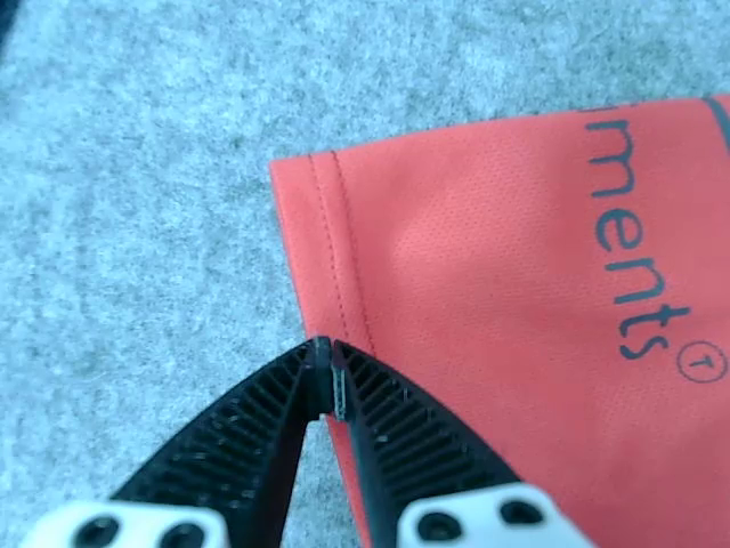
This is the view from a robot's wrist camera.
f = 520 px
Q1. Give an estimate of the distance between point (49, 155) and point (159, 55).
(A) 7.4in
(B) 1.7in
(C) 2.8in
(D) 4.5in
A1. B

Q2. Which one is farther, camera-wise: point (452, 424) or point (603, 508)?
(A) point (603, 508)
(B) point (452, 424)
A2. A

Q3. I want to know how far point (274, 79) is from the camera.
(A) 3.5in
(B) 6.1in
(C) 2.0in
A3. B

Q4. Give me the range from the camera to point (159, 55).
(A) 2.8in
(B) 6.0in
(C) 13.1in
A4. B

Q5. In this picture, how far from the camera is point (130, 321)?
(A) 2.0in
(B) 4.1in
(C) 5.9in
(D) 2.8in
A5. C

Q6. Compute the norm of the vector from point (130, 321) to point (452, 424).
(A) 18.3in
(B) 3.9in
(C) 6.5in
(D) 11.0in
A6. B

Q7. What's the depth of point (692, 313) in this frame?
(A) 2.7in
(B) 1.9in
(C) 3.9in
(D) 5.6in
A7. D

